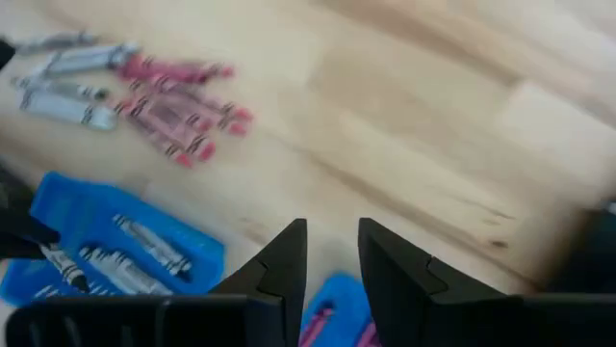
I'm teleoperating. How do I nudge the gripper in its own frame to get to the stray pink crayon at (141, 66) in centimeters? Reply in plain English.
Expressed in the hand's own frame, the displacement to the stray pink crayon at (141, 66) is 15.4 centimetres to the left, 5.0 centimetres up and 19.1 centimetres forward.
